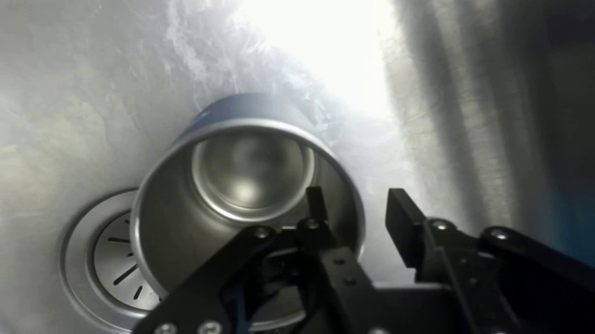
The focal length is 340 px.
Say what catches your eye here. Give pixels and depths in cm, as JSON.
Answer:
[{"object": "blue mug", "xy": [233, 201], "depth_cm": 21.5}, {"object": "drain", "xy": [114, 265], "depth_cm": 22.0}]

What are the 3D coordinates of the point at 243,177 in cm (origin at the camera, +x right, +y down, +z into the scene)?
(-3.4, 0.5, 21.3)

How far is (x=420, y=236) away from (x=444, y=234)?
0.016m

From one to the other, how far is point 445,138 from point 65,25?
232 mm

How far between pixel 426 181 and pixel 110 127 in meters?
0.203

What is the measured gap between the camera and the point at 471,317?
0.244 ft

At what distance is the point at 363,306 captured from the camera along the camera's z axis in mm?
77

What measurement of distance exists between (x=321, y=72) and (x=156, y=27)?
9.4cm

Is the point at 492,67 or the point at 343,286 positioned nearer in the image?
the point at 343,286

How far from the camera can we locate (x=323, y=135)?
0.216 metres

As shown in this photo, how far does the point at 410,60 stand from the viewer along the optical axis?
209 millimetres

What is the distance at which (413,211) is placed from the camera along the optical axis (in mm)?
143

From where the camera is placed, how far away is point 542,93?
0.204 m

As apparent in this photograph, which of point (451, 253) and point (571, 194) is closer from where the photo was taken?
point (451, 253)

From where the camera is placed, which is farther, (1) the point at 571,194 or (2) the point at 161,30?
(1) the point at 571,194

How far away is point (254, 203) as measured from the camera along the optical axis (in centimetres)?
21.8

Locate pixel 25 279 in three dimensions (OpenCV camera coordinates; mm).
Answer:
(-170, 69, 214)

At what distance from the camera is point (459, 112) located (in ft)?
0.734
